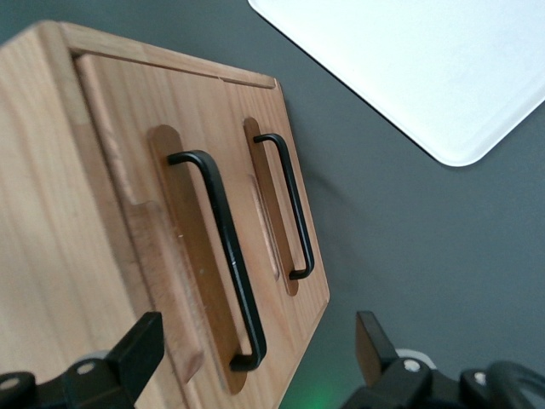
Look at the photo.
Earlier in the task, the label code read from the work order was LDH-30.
Q1. For this image, determine the depth of the thin black bar handle near column 232, row 256. Use a full sentence.
A1. The z-distance from the camera to the thin black bar handle near column 232, row 256 is 22.3 cm.

Q2. Is the surface at column 152, row 207 more remote from the camera than the surface at column 329, row 359? Write 1 for yes and 0 for no.
A2. 0

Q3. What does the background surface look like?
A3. Plain dark grey surface

Q4. How far does the surface at column 505, row 357 lie from the point of view of this shot? Use a full sentence.
A4. The z-distance from the camera to the surface at column 505, row 357 is 43.9 cm.

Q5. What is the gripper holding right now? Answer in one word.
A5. Nothing

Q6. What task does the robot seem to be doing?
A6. Reaching to open a wooden cabinet

Q7. In terms of depth, which comes first from the camera: the surface at column 192, row 93 or the surface at column 415, row 103? Use a full sentence.
A7. Of the surface at column 415, row 103 and the surface at column 192, row 93, the one nearer the lens is the surface at column 192, row 93.

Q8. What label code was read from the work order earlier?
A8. The label code read from the work order was LDH-30.

